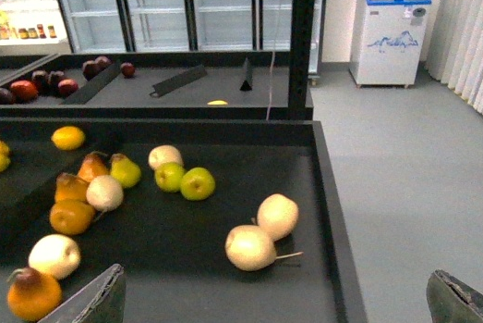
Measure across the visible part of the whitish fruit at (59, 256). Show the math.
True span ≈ 8.7 cm
Opposite edges: (34, 245), (79, 265)
Span in the image = √((79 − 34)² + (265 − 245)²) = 49 px
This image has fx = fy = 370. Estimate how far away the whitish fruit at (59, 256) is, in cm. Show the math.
Depth = focal length × true span / span in the image = 370 × 8.7 / 49 = 65.7 cm
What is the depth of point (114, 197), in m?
0.809
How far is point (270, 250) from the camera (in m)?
0.638
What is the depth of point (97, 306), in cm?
8.2
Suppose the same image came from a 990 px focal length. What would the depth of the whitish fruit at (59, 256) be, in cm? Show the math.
Depth = focal length × true span / span in the image = 990 × 8.7 / 49 = 175.8 cm
